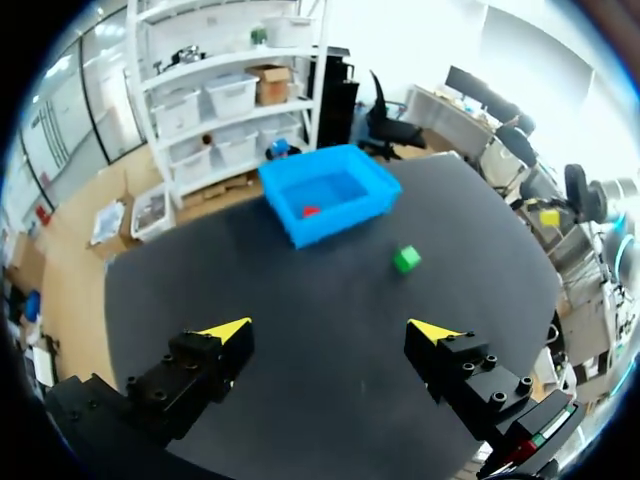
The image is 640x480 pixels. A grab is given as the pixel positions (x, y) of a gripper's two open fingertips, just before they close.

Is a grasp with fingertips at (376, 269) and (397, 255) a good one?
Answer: No

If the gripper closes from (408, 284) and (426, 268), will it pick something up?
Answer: No

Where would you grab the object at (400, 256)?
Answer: [[385, 261], [423, 262]]

